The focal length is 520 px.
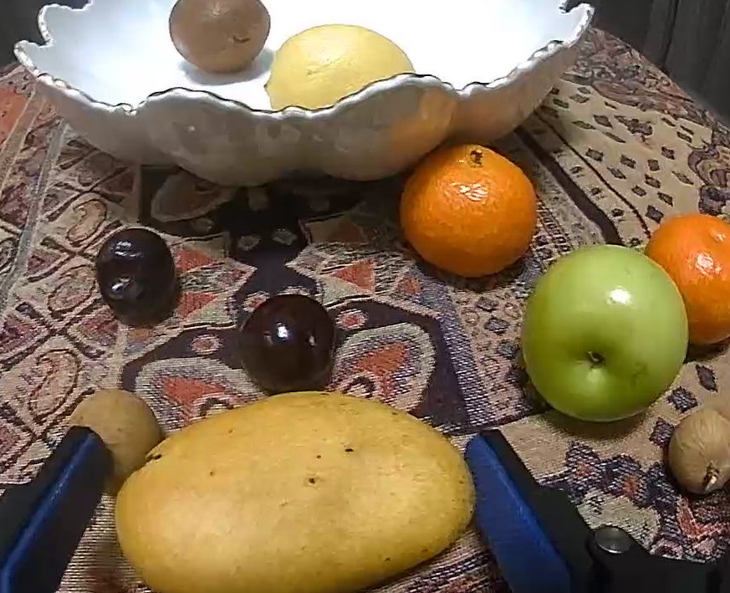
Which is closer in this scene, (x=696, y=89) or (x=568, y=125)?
(x=568, y=125)

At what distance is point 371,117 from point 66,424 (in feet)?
0.416

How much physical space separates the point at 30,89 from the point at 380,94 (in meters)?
0.296

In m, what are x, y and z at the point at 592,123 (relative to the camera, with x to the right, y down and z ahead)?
(0.127, -0.093, 0.251)

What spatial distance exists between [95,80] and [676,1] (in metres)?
0.513

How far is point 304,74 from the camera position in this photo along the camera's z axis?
6.91 inches

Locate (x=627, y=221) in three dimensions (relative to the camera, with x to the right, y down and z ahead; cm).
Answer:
(11.1, -3.1, 19.4)

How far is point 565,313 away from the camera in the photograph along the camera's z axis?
0.120 meters

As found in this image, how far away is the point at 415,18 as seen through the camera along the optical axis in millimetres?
299

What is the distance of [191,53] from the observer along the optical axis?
0.243 metres

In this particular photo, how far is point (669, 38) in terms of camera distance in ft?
1.346

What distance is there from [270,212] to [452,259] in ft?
0.251

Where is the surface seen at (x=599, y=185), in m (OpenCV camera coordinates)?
(0.107, -0.049, 0.211)

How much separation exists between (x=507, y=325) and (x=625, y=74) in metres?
0.252

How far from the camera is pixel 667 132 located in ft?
0.803

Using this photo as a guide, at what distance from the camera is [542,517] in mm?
83

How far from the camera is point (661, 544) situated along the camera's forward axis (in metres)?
0.111

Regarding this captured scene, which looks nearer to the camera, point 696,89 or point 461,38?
point 461,38

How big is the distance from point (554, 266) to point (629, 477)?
0.063 metres

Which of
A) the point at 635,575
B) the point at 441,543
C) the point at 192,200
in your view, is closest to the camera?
the point at 635,575

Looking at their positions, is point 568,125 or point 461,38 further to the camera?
point 461,38

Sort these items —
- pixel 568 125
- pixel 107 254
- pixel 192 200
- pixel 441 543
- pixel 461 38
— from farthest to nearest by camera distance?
pixel 461 38
pixel 568 125
pixel 192 200
pixel 107 254
pixel 441 543

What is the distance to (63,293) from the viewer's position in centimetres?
16.2
